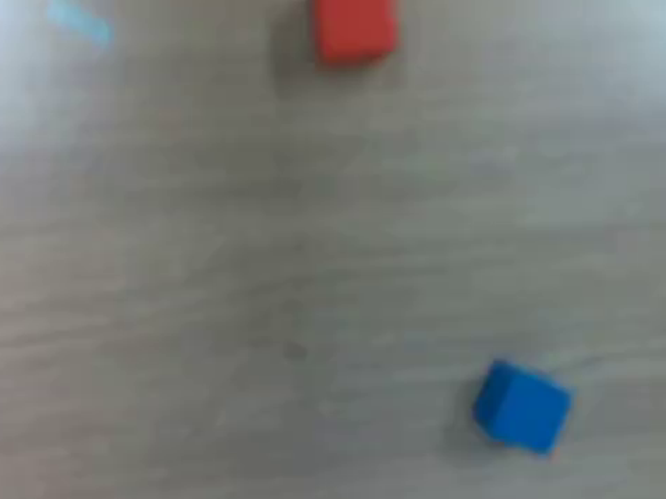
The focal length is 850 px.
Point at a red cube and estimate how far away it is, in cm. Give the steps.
Position in the image: (353, 2)
Edge pixels: (314, 19), (395, 14)
Apparent size = sqrt((395 - 314)^2 + (19 - 14)^2) = 81 px
True size ≈ 2.7 cm
Distance from the camera = focal length * true size / apparent size = 850 * 2.7 / 81 = 28.3 cm
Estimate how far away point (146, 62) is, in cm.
30.3
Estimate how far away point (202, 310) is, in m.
0.318
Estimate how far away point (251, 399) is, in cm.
32.5
